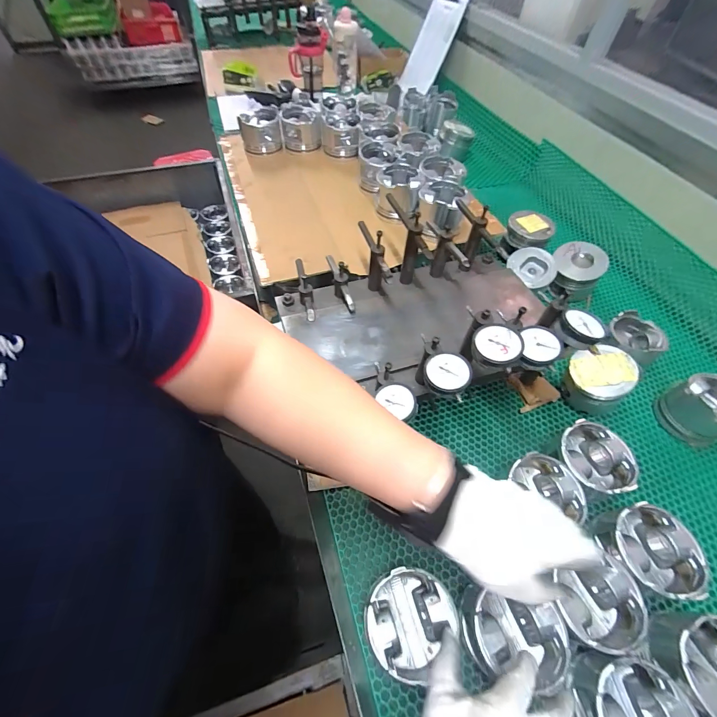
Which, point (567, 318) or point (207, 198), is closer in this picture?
point (567, 318)

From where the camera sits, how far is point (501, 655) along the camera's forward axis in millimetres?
361

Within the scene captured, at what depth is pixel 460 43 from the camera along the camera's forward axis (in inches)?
49.39

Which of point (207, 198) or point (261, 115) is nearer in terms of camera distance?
point (261, 115)

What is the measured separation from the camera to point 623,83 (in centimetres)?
78.1

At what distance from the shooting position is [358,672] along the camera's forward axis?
0.408 meters

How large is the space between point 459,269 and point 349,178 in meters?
0.395

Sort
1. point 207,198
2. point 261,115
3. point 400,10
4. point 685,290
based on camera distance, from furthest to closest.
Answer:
1. point 400,10
2. point 207,198
3. point 261,115
4. point 685,290

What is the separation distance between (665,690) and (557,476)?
221 millimetres

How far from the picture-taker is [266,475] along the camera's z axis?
133.6cm

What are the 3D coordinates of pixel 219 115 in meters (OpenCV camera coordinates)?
(-0.606, -1.055, 1.459)

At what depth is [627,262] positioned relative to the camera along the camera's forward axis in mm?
864

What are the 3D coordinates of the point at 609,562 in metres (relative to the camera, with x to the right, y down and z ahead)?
(0.307, 0.250, 0.411)

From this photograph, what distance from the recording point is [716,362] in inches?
28.01

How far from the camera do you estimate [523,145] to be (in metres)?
1.083

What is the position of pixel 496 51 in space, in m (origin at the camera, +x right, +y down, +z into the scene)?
(0.464, -1.034, 1.130)

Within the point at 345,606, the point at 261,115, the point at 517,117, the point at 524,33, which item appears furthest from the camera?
the point at 517,117

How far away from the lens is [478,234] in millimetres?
595

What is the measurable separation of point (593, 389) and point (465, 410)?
0.203m

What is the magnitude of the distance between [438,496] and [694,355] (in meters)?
0.841

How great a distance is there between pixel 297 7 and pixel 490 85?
1.488 meters

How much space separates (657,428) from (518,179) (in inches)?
33.44

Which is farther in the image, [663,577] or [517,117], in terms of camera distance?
[517,117]
